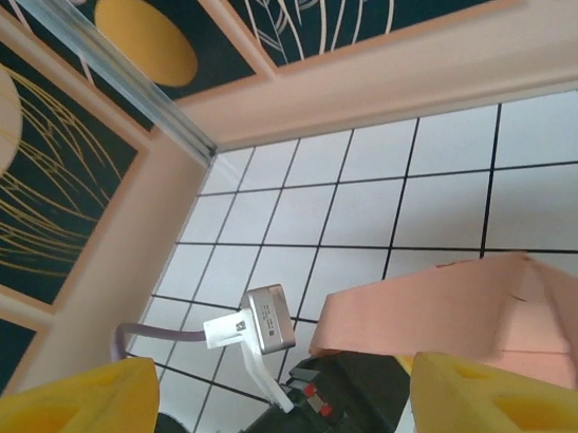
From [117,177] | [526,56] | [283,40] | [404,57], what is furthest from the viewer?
[117,177]

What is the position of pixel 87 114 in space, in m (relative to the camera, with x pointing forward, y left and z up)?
(0.694, 0.342, 0.173)

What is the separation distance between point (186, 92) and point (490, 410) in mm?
760

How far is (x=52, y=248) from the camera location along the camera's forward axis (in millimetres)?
644

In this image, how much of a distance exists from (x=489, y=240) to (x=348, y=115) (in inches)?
12.13

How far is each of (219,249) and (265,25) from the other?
33.5 cm

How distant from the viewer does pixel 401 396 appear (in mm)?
267

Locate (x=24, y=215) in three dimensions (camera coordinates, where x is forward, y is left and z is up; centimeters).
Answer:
(61.5, 40.2, 0.1)

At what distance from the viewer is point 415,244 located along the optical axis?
476 mm

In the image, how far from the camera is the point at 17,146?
0.611 meters

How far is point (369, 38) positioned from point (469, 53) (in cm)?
12.1

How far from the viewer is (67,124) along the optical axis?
66.8 centimetres

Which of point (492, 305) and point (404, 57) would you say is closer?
point (492, 305)

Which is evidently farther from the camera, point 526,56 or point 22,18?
point 22,18

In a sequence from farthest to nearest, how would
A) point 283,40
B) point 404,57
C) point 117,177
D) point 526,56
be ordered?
point 117,177 > point 283,40 > point 404,57 > point 526,56

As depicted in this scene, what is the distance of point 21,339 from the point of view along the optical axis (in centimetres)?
60.4

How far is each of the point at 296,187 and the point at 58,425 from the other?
1.887ft

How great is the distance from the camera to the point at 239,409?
486mm

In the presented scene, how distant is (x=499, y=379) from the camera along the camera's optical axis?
0.076m

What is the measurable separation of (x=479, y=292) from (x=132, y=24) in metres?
0.666

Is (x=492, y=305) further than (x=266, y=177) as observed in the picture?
No

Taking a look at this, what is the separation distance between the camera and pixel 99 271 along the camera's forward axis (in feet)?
2.286

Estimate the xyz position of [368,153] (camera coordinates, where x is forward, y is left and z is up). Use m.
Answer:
(0.591, -0.110, 0.088)
